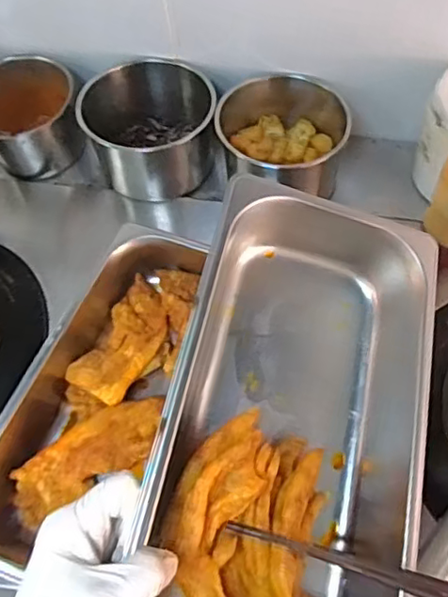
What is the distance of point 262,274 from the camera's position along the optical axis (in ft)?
1.595

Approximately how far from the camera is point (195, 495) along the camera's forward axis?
0.390 m

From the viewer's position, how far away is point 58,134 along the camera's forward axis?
740 mm

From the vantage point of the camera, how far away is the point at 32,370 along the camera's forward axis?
1.976 feet

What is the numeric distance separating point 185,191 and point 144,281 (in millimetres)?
144

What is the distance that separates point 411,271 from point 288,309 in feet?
0.342

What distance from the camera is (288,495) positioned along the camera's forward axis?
412mm

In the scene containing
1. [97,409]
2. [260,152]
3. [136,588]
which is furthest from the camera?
[260,152]

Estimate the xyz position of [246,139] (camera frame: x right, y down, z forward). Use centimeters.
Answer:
(2.8, -20.2, 73.1)

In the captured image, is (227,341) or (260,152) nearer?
(227,341)

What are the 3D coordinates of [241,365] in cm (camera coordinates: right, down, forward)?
(1.5, 4.8, 46.7)

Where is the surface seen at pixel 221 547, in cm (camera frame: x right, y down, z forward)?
(0.2, 15.0, 40.1)

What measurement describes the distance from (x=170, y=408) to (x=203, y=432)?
58 mm

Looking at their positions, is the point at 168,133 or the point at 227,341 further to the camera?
the point at 168,133

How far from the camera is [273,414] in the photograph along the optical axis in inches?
17.85

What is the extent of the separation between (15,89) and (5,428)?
1.414 feet

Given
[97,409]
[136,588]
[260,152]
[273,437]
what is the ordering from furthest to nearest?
[260,152], [97,409], [273,437], [136,588]

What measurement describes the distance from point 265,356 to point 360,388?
0.256 ft

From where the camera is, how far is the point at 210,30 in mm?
1126

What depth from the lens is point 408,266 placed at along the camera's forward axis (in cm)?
46.2

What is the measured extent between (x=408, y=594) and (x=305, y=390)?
0.149m

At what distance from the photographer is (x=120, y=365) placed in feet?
2.011

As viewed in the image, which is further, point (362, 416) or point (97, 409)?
point (97, 409)
